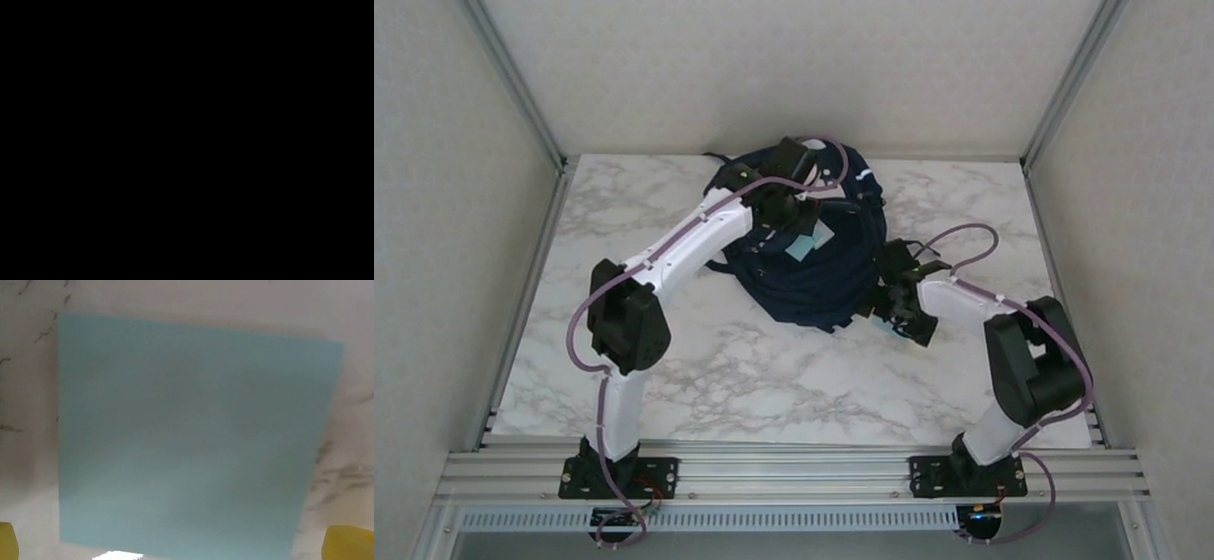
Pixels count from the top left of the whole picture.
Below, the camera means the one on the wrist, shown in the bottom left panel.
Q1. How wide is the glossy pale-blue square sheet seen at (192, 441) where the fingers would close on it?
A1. 8.1 cm

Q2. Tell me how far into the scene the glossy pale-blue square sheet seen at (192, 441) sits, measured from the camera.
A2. 9.8 cm

